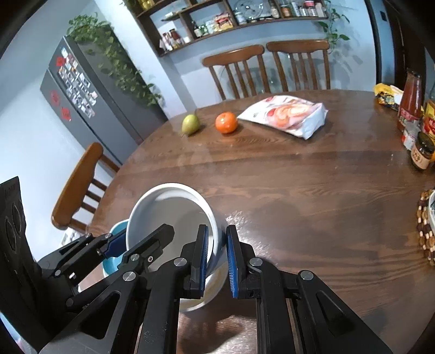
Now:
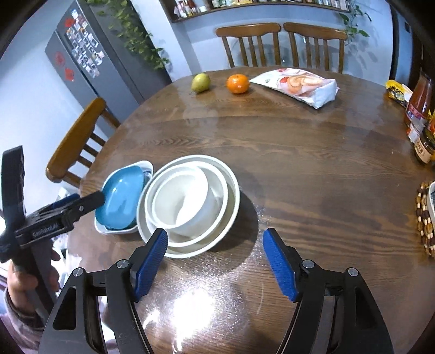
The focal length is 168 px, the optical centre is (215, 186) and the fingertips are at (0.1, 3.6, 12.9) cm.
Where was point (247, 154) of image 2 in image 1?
[240, 203]
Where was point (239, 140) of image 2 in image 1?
[231, 187]
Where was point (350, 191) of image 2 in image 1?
[345, 226]
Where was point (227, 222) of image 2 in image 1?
[224, 276]
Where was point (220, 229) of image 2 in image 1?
[218, 285]
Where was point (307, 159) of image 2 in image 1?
[299, 200]
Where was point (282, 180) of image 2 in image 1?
[275, 227]
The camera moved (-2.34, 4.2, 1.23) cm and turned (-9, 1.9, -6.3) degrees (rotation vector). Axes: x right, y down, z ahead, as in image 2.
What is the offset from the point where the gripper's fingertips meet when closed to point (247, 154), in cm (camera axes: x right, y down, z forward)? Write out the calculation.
Match in image 1: (240, 203)
Lens distortion: small
Without the rotation = (240, 203) rotated by (9, -1.9, 6.3) degrees = (234, 179)
Disparity in y = 179 - 154 = 25 px
Pixels from centre = 179 - 186 = -7 px
Depth = (focal length * move down - pixels from centre * move ahead) / disparity = (168 * 4.2 - (-7) * 1.23) / 25 = (705.6 - (-8.61)) / 25 = 714.21 / 25 = 28.6 cm
Right of the camera ≈ 5.6 cm
Down from the camera ≈ -5.5 cm
Offset = (right, down, depth) - fingertips = (5.6, -5.5, 28.6) - (0.1, 3.6, 12.9) = (5.5, -9.1, 15.7) cm
Is that point where the fingertips would close? no
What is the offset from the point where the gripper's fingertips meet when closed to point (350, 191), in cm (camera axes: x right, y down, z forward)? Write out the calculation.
Match in image 1: (345, 226)
Lens distortion: too large to triangulate
Depth by eye ≈ 19.6 cm
Right of the camera ≈ 20.6 cm
Down from the camera ≈ 0.8 cm
Offset = (right, down, depth) - fingertips = (20.6, 0.8, 19.6) - (0.1, 3.6, 12.9) = (20.5, -2.8, 6.7) cm
Is that point where the fingertips would close? no
